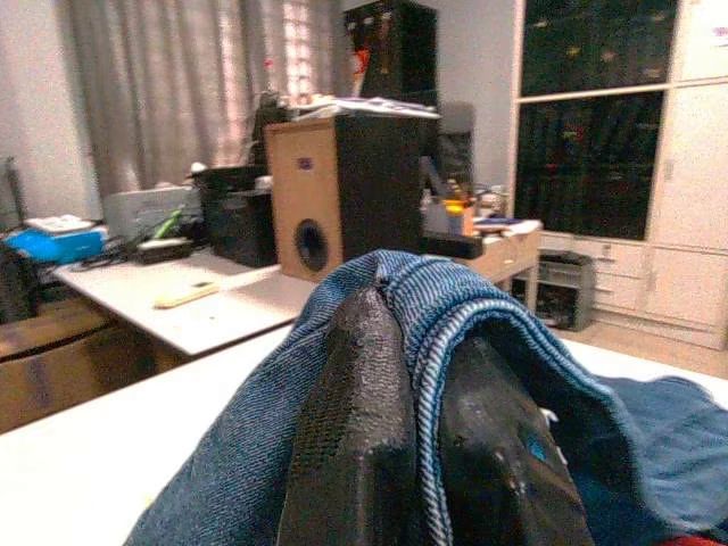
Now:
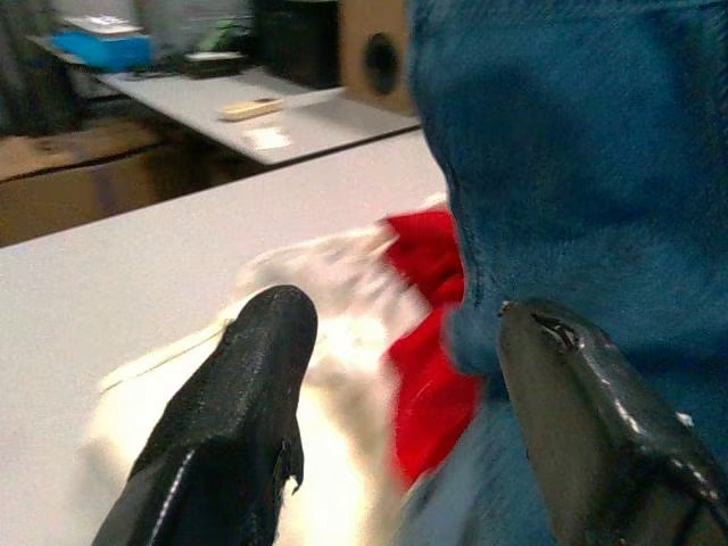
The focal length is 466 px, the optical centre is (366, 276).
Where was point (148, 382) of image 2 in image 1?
out of view
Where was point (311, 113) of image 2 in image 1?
[246, 293]
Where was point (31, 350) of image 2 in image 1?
out of view
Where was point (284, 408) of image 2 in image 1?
on the gripper
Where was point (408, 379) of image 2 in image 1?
out of view
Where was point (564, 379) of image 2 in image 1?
on the gripper
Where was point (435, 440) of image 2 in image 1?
out of view
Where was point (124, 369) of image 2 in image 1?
out of view
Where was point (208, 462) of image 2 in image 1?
on the gripper
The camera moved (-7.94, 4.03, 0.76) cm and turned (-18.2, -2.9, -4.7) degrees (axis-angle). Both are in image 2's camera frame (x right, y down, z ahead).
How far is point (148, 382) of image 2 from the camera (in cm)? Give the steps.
In image 1: out of view, so can't triangulate
Depth ≈ 31.7 cm
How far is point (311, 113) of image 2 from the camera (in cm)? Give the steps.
In image 1: (246, 293)
Lens distortion: small
With the camera's turn undone = (246, 293) rotated by (18.2, 2.9, 4.7) degrees = (272, 133)
Disparity in x = 272 − 311 = -39 px
Pixels from centre = 272 − 366 = -94 px
Depth = (focal length × move right − pixels from centre × move ahead) ÷ disparity = (466 × (-7.94) − (-94) × 0.76) ÷ (-39) = (-3700.04 − (-71.44)) ÷ (-39) = -3628.6 ÷ (-39) = 93.0 cm
